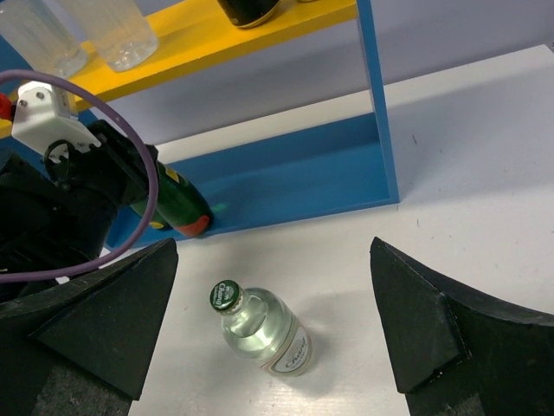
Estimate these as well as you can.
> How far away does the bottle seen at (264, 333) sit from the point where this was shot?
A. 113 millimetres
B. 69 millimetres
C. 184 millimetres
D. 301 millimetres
D
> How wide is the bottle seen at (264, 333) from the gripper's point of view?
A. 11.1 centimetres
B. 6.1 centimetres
B
